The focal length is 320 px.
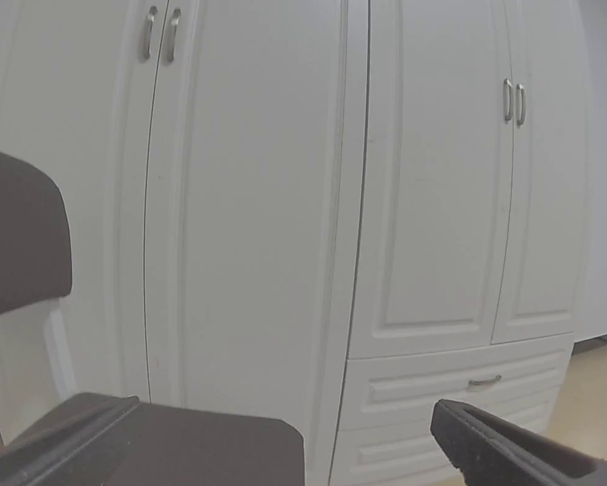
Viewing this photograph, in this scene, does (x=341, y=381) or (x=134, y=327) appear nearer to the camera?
(x=134, y=327)

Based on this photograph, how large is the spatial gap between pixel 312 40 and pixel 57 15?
0.510 metres

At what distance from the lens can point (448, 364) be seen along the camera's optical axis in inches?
27.50

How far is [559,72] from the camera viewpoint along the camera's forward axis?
70.5cm

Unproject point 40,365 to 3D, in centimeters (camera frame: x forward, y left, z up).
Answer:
(49.6, 52.7, -24.8)

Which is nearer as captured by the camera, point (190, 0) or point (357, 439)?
point (190, 0)

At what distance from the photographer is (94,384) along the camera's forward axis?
531mm

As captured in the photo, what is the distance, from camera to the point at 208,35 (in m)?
0.509

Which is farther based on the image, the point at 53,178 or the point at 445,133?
the point at 445,133

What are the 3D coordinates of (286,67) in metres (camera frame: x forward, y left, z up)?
(0.548, 0.029, 0.327)

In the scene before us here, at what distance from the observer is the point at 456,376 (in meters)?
0.710

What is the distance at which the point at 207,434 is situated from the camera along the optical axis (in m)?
0.374

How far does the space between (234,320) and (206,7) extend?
59.9 cm

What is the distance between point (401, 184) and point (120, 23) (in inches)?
24.84

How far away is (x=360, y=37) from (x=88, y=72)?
0.529m

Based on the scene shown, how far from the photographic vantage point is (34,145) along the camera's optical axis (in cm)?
45.9

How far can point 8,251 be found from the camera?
300 millimetres

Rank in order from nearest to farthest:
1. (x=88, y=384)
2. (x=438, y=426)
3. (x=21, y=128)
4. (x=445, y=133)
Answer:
1. (x=438, y=426)
2. (x=21, y=128)
3. (x=88, y=384)
4. (x=445, y=133)

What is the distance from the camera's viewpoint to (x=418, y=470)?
2.392ft

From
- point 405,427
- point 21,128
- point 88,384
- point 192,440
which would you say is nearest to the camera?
point 192,440

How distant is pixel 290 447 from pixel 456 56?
0.819 m

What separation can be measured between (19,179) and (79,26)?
35.7cm

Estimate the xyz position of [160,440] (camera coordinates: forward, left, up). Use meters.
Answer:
(0.344, 0.182, -0.254)
